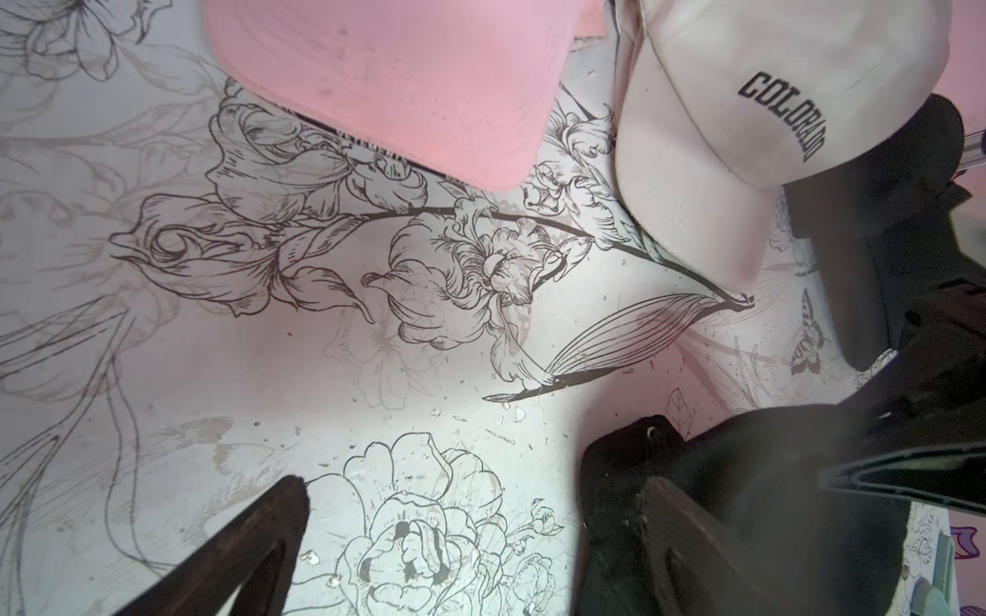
Q: Work out how much the end effector should move sideways and vertically to point at the pink cap at pixel x=399, y=80.
A: Left: 3 centimeters; up: 10 centimeters.
Q: In this picture, how far from the camera is the pink cap at pixel x=399, y=80?
A: 13 centimeters.
